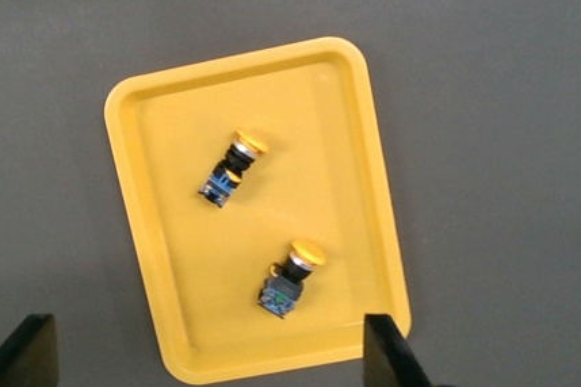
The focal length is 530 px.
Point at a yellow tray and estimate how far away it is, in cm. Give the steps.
Position in the image: (301, 95)
Endpoints: (228, 57), (292, 368)
Size in the image = √((292 − 228)² + (368 − 57)²) = 318 px
True size ≈ 33.1 cm
Depth = focal length × true size / size in the image = 530 × 33.1 / 318 = 55.2 cm
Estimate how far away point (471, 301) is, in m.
0.564
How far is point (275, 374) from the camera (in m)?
0.587
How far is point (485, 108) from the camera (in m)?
0.538
